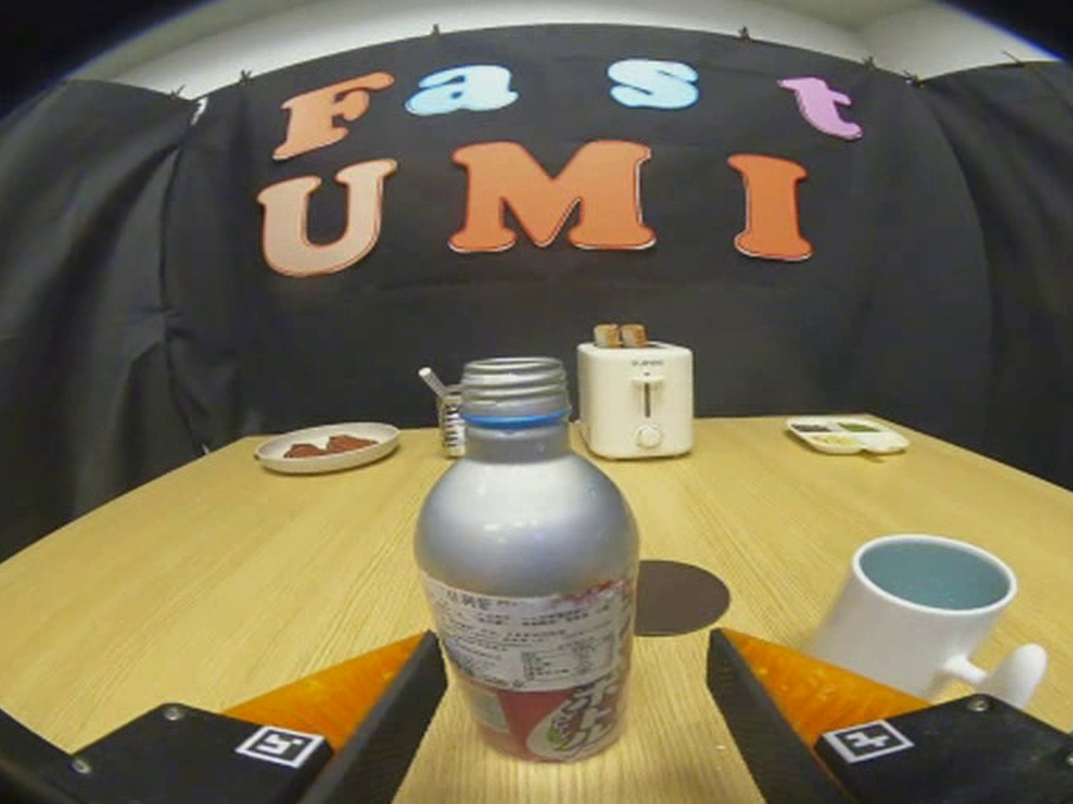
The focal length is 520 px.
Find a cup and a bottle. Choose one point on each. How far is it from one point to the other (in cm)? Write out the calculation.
Cup: at (929, 619), depth ≈ 12.7 cm
Bottle: at (528, 568), depth ≈ 12.8 cm
Gap across the image ≈ 12.8 cm
Depth gap = 12.8 - 12.7 = 0.1 cm
Straight-line distance = √(gap across the image² + depth gap²) = √(12.8² + 0.1²) = 12.8 cm
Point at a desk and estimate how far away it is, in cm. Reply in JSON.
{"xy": [198, 584], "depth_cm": 30.2}
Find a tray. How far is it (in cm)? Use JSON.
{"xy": [848, 432], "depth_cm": 63.9}
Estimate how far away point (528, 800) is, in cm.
14.9
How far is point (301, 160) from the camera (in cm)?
69.5
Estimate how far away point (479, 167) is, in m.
0.708
